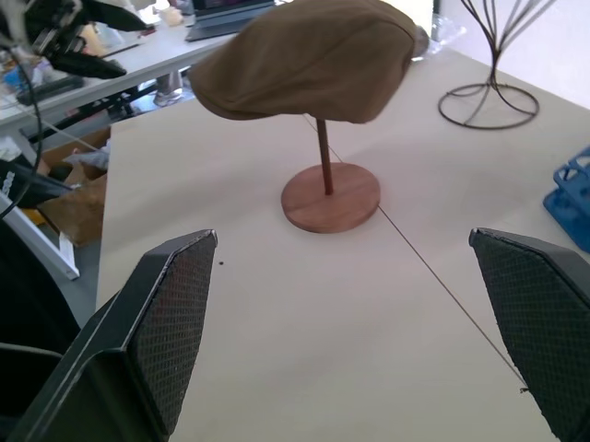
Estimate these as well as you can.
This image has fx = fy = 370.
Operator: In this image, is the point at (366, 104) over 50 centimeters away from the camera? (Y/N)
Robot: N
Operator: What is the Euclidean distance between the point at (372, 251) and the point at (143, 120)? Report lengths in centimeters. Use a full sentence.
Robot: The distance from the point at (372, 251) to the point at (143, 120) is 64.8 centimeters.
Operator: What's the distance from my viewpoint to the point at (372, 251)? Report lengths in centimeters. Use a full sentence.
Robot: From the lens, the point at (372, 251) is about 44.7 centimeters away.
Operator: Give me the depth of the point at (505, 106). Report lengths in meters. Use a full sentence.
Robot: The point at (505, 106) appears at a camera distance of 0.630 meters.
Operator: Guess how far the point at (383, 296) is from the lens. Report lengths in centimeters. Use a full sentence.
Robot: The camera sees the point at (383, 296) at a depth of 40.0 centimeters.
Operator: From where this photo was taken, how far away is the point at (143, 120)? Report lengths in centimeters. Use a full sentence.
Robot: Along the camera's viewing axis, the point at (143, 120) is 83.6 centimeters out.
